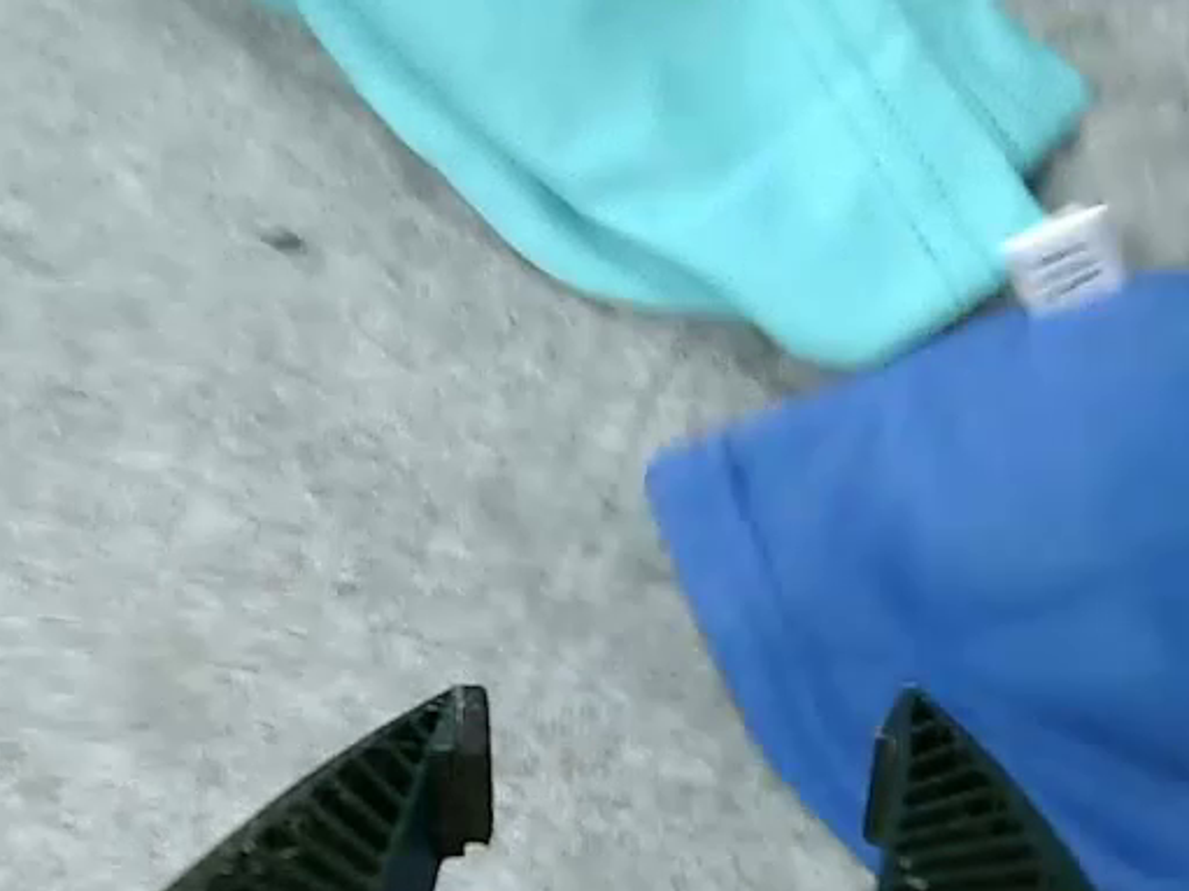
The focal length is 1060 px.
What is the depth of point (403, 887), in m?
0.104
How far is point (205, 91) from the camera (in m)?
0.202
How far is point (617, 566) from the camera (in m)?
0.199
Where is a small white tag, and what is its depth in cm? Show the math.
Pixel: (1066, 261)
Opposite edges: (1049, 216), (1077, 302)
Size in the image = sqrt((1077 - 1049)^2 + (302 - 216)^2) = 90 px
Real size: about 1.6 cm
Distance = focal length * real size / size in the image = 1060 * 1.6 / 90 = 18.8 cm
